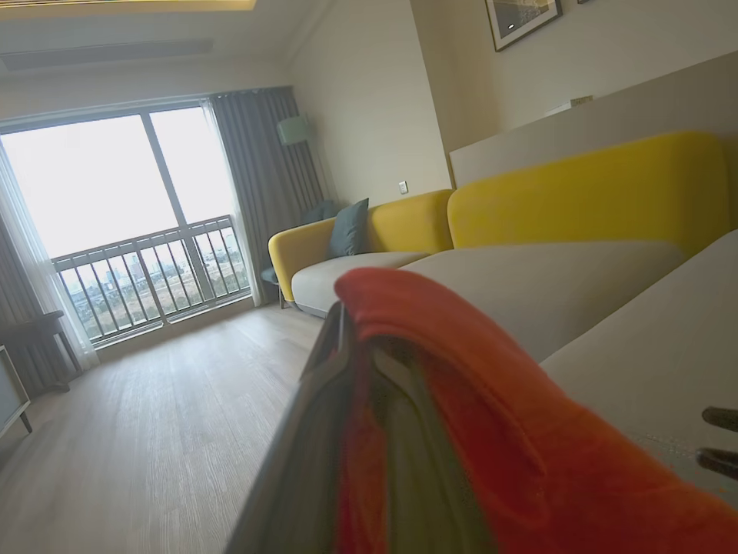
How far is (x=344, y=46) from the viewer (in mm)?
2944

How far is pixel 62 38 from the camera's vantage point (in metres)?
2.55

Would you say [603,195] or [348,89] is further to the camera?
[348,89]

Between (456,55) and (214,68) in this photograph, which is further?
(214,68)

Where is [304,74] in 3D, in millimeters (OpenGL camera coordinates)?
(-633, 1965, -3573)

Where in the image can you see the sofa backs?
(591, 185)

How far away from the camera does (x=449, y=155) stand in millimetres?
2412

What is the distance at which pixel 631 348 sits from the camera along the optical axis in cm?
60.4

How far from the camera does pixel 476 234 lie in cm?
194.4

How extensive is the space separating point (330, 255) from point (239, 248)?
1213mm

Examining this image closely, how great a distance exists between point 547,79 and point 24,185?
12.692 ft

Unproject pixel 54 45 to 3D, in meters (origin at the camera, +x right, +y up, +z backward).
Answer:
(-2.276, 1.674, -2.583)

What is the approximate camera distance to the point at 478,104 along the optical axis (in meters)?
2.47

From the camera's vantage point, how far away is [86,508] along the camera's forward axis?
1231mm

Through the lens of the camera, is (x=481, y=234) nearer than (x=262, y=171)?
Yes

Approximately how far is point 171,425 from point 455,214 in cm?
172.3

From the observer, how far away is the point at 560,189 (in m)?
1.47

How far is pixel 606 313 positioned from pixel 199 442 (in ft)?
4.83
